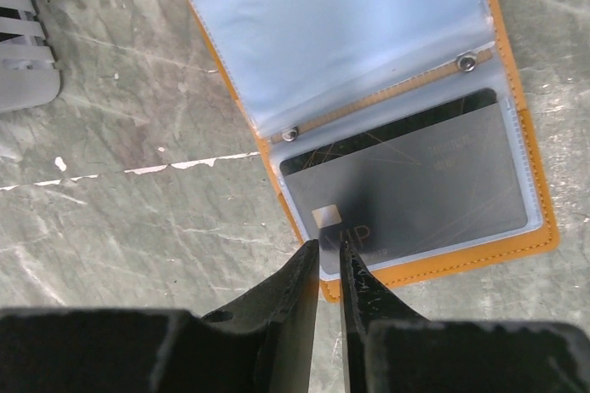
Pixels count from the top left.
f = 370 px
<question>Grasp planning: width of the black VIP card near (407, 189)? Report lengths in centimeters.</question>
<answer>5.4 centimetres</answer>
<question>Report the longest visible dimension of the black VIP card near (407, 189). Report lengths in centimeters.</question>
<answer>8.6 centimetres</answer>
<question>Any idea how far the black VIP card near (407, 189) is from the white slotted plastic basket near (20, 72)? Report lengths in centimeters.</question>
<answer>16.3 centimetres</answer>
